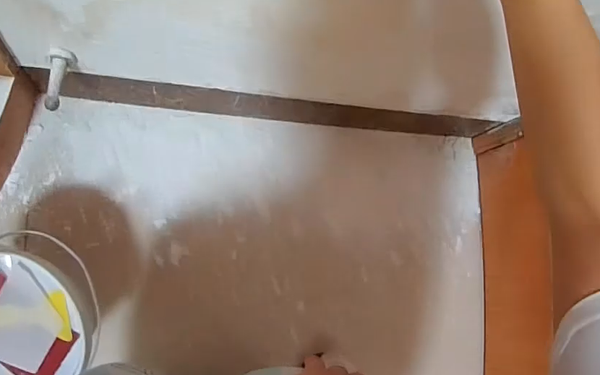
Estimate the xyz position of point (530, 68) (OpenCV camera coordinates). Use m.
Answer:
(0.120, -0.057, 0.203)

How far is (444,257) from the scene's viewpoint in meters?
0.773

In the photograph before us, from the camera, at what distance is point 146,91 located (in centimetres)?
60.2

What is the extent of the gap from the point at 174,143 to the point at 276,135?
164 millimetres

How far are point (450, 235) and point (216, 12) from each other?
584 mm

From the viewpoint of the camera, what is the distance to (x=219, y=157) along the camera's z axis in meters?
0.677

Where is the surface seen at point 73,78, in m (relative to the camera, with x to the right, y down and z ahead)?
(-0.337, -0.145, 0.580)

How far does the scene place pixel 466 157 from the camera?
2.679 ft

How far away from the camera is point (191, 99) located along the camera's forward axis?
63.8 cm

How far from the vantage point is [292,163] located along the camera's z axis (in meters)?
0.714

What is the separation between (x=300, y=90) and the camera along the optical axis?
23.93 inches

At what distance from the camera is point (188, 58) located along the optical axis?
509 millimetres

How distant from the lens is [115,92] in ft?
2.004

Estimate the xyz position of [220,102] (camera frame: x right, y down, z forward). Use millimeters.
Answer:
(-119, -124, 643)

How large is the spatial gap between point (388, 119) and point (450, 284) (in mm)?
332
